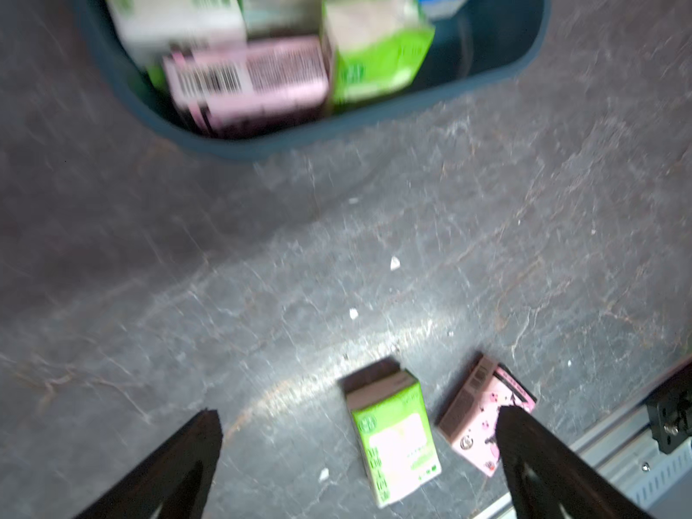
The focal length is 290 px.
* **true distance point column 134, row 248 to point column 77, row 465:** 13cm.
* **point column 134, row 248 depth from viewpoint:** 18cm.
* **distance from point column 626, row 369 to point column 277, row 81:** 43cm.
